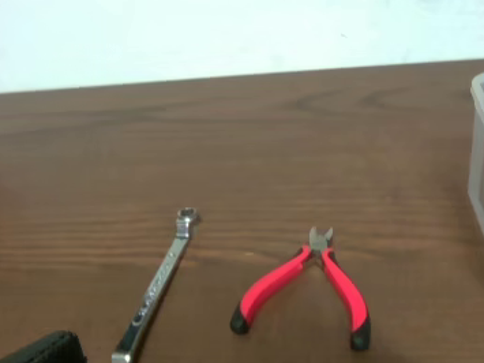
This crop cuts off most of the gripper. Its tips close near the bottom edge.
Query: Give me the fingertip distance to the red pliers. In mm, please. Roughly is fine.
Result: Around 233 millimetres to the red pliers.
